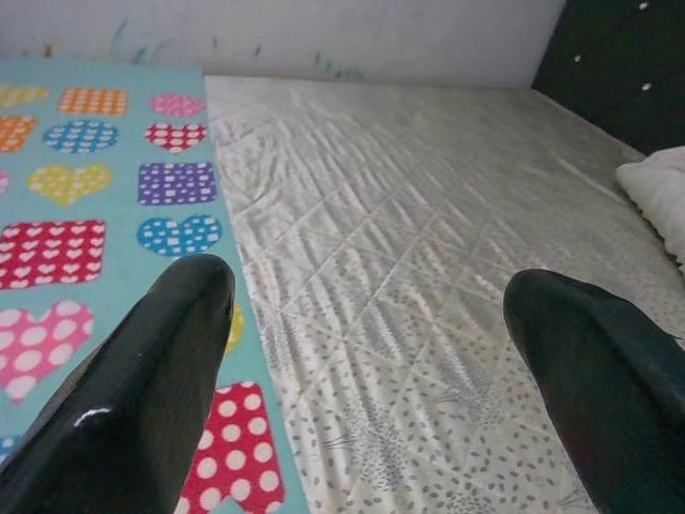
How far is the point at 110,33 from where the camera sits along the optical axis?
1062mm

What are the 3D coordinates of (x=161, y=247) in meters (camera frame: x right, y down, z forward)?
(-0.268, -0.013, 0.630)

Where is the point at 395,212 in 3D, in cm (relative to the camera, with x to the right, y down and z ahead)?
(8.6, -8.0, 79.8)

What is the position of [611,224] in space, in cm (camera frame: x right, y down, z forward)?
(54.2, -6.7, 90.3)

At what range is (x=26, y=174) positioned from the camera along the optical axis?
2.292 ft

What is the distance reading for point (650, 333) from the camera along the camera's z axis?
0.225ft

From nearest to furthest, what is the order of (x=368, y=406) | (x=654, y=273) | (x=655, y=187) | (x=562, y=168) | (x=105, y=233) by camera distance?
(x=368, y=406)
(x=105, y=233)
(x=654, y=273)
(x=655, y=187)
(x=562, y=168)

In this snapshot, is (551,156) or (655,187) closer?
(655,187)

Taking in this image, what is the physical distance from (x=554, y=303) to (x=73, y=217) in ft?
2.36

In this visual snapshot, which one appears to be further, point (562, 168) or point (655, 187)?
point (562, 168)

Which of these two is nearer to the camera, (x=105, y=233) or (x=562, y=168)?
(x=105, y=233)

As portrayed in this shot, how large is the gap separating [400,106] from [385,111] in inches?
2.93

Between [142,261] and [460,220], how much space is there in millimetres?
539

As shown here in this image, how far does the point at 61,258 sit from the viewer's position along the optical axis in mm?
582

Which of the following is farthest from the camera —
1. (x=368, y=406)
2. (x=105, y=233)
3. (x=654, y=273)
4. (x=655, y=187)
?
(x=655, y=187)

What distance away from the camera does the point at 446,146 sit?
106.9cm

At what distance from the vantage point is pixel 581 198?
975mm

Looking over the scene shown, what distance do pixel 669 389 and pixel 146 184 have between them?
2.591ft

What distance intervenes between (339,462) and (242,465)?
0.09 meters

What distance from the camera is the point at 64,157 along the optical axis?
2.461 ft

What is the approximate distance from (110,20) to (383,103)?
703 mm

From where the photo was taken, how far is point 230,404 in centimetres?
46.1

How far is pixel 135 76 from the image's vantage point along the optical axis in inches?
41.21
